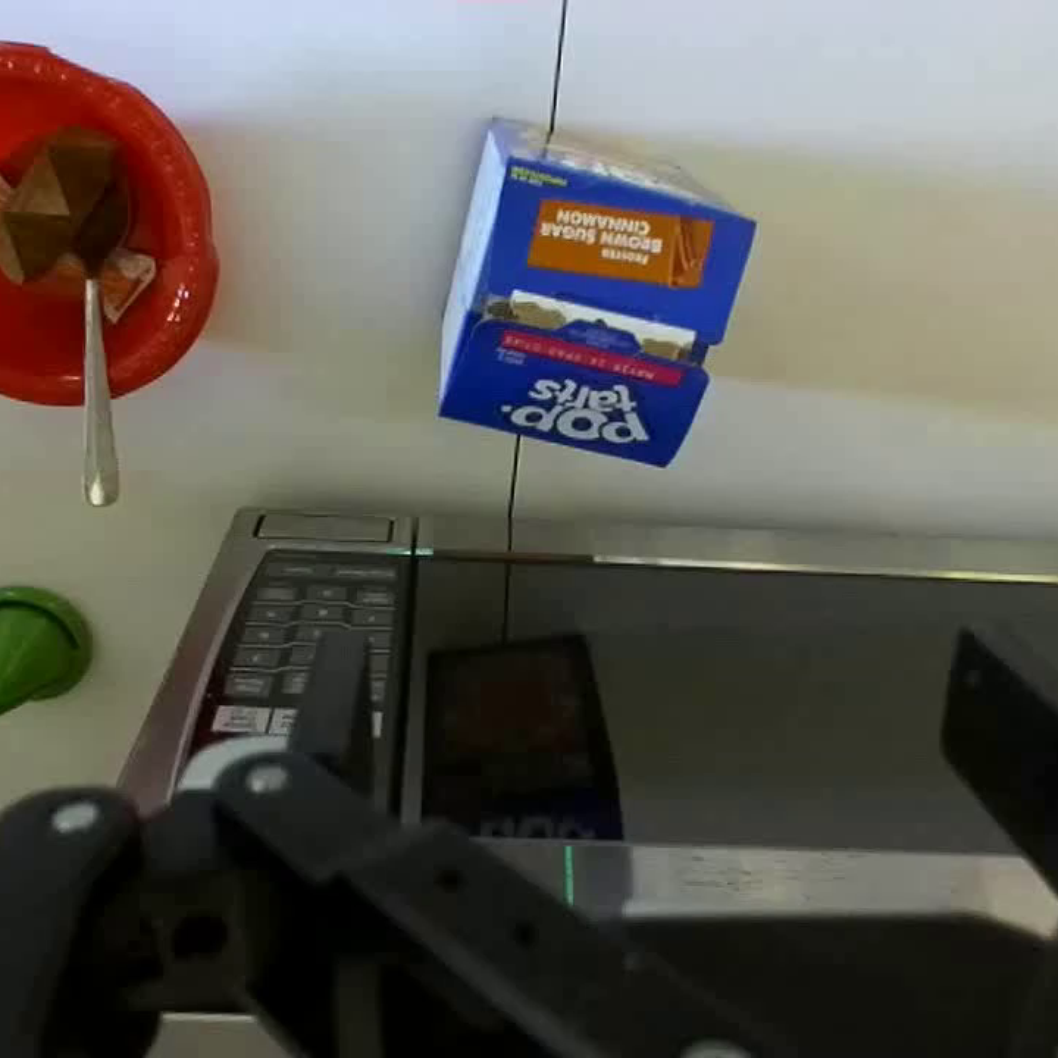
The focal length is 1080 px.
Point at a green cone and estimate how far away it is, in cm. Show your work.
Location: (25, 653)
Endpoints: (20, 586), (32, 700)
Apparent size = √((32 − 20)² + (700 − 586)²) = 115 px
Real size ≈ 6.2 cm
Distance from the camera = focal length × real size / apparent size = 1080 × 6.2 / 115 = 58.2 cm
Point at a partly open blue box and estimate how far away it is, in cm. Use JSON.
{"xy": [601, 288], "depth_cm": 37.3}
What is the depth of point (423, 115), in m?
0.483
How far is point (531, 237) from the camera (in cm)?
36.9
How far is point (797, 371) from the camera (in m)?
0.537
